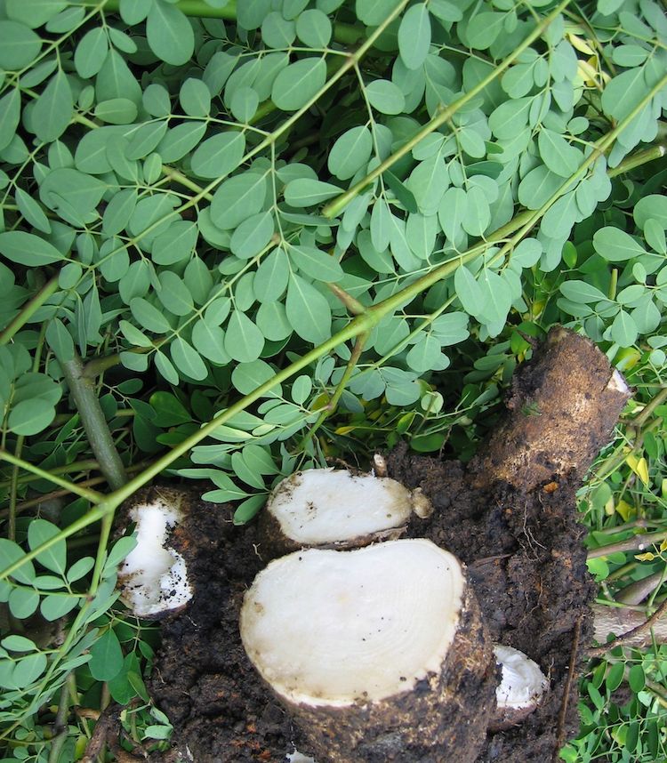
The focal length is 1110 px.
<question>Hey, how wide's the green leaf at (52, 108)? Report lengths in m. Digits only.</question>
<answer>0.014</answer>
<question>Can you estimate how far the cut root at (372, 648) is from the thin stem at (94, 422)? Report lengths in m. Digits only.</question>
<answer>0.144</answer>
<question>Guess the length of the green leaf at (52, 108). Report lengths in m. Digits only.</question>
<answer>0.025</answer>
